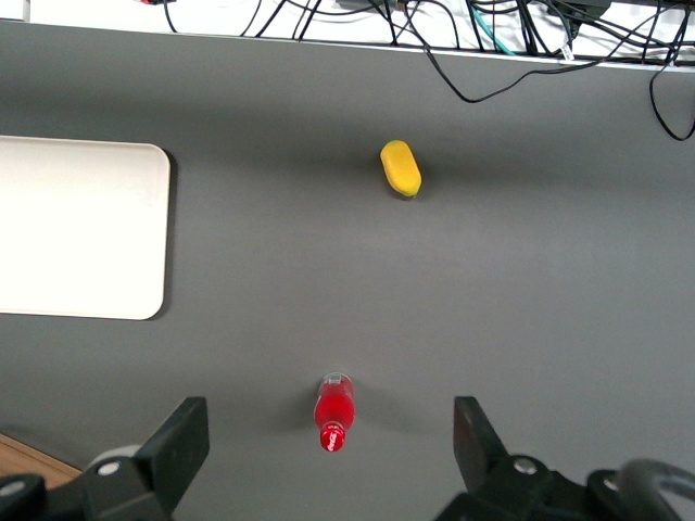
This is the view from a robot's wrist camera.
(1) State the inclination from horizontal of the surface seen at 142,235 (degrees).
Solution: 0 degrees
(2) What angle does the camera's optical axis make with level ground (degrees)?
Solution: 89 degrees
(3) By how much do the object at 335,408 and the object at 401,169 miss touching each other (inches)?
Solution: 11.2 inches
